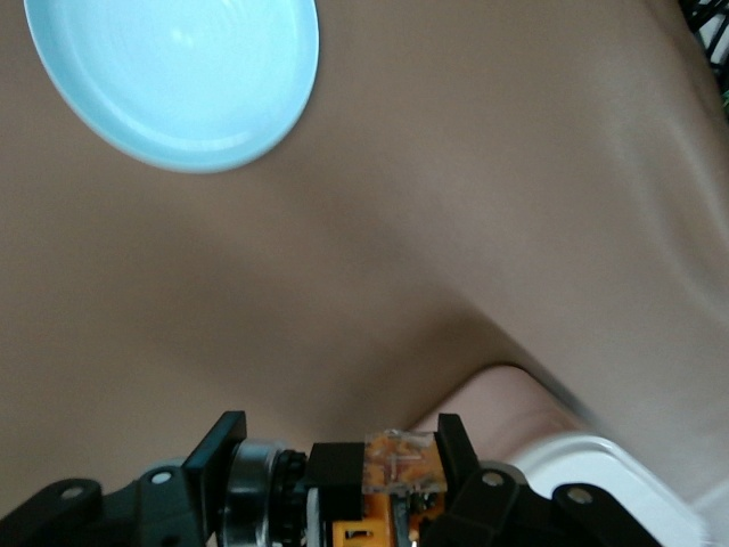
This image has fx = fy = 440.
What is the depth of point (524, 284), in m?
0.471
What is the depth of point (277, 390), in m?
0.471
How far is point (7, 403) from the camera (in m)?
0.416
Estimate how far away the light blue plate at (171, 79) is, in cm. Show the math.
Real size ~ 17.5 cm
Opposite edges: (56, 86), (312, 86)
Apparent size = 312 - 56 = 256 px
Distance from the camera = focal length * real size / apparent size = 440 * 17.5 / 256 = 30.1 cm
